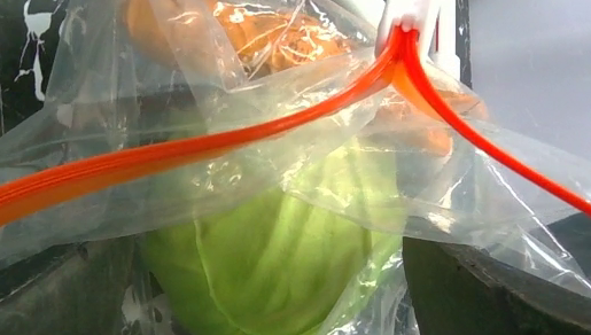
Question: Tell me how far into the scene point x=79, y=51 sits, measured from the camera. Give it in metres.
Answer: The depth is 0.152 metres.

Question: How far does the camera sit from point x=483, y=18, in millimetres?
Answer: Point x=483, y=18 sits about 663 millimetres away.

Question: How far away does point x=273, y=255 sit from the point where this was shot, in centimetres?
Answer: Somewhere near 13.7 centimetres.

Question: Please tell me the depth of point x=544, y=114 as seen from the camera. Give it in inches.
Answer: 24.5 inches from the camera.

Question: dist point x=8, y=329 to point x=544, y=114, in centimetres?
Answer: 65.4 centimetres or so.

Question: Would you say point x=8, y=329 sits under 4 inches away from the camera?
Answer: yep

